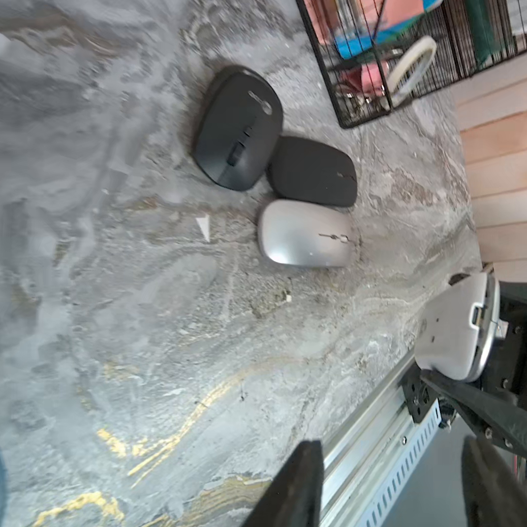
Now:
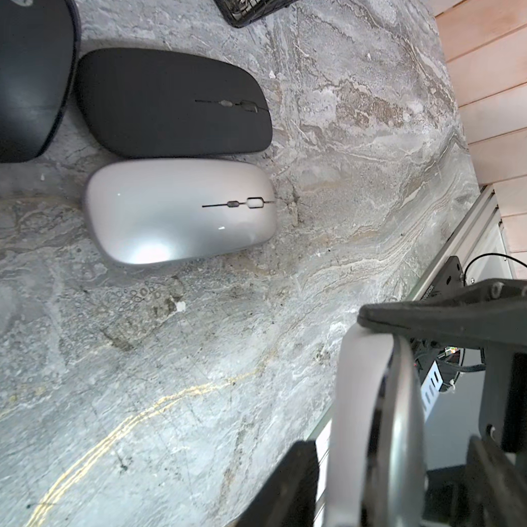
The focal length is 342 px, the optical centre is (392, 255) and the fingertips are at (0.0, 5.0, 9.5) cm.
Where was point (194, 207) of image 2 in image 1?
[313, 234]
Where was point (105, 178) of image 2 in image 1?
[273, 207]
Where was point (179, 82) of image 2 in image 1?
[317, 159]
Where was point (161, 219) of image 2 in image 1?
[294, 238]
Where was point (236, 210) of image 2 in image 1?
[333, 241]
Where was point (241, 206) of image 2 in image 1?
[337, 239]
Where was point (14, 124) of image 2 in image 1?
[246, 171]
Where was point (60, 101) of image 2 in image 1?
[267, 162]
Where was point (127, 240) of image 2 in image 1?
[275, 246]
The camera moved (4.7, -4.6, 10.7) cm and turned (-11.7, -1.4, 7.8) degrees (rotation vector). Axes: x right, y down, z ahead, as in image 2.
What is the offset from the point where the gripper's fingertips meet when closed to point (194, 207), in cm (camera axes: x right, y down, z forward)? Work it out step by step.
Same point in image 1: (313, 234)
Lens distortion: small
Corrected for the turn = (313, 234) rotated by (11.7, 1.4, -7.8) degrees = (312, 173)
Parallax in x = 312 − 194 = 118 px
Pixels from centre = 312 − 392 = -80 px
Depth = (focal length × move right − pixels from centre × move ahead) ÷ parallax = (342 × 4.7 − (-80) × 10.7) ÷ 118 = (1607.4 − (-856)) ÷ 118 = 2463.4 ÷ 118 = 20.9 cm
Right of the camera = (x − centre x) × depth ÷ focal length = (194 − 392) × 20.9 ÷ 342 = -12.1 cm
Down from the camera = (y − centre y) × depth ÷ focal length = (207 − 255) × 20.9 ÷ 342 = -2.9 cm
Offset = (right, down, depth) − fingertips = (-12.1, -2.9, 20.9) − (0.0, 5.0, 9.5) = (-12.1, -7.9, 11.4) cm
Is that point where the fingertips would close? no
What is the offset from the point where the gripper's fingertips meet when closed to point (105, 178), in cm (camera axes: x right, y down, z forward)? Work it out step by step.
Same point in image 1: (273, 207)
Lens distortion: small
Corrected for the turn = (273, 207) rotated by (11.7, 1.4, -7.8) degrees = (267, 151)
Parallax in x = 267 − 105 = 162 px
Pixels from centre = 267 − 392 = -125 px
Depth = (focal length × move right − pixels from centre × move ahead) ÷ parallax = (342 × 4.7 − (-125) × 10.7) ÷ 162 = (1607.4 − (-1337.5)) ÷ 162 = 2944.9 ÷ 162 = 18.2 cm
Right of the camera ≈ -15.3 cm
Down from the camera ≈ -3.9 cm
Offset = (right, down, depth) − fingertips = (-15.3, -3.9, 18.2) − (0.0, 5.0, 9.5) = (-15.3, -8.9, 8.7) cm
Is that point where the fingertips would close? no
